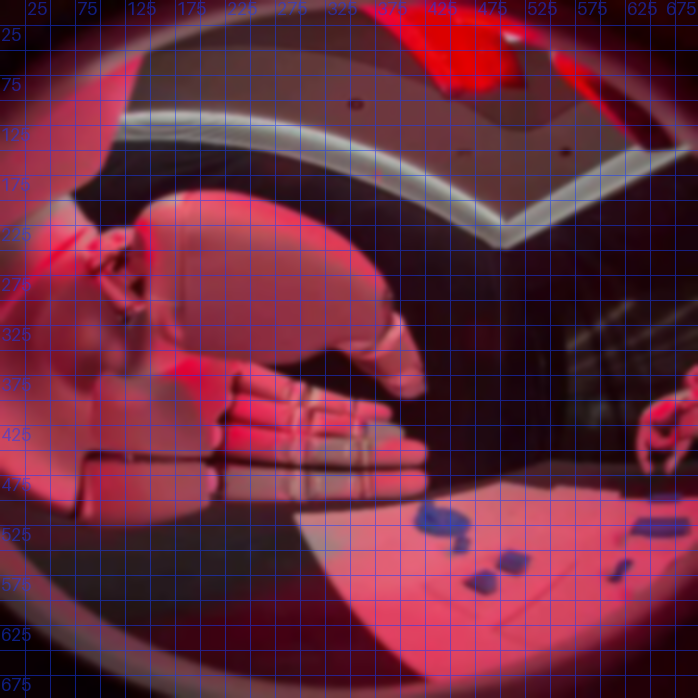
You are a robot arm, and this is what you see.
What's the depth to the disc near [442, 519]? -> 18.7 cm
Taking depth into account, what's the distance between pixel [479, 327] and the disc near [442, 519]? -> 109.2 cm
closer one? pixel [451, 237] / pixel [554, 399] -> pixel [554, 399]
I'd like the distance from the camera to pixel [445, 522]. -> 18.2 cm
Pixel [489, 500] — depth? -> 25.3 cm
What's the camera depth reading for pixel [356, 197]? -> 112.2 cm
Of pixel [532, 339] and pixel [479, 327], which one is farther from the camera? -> pixel [532, 339]
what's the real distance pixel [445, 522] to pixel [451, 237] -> 167.3 cm
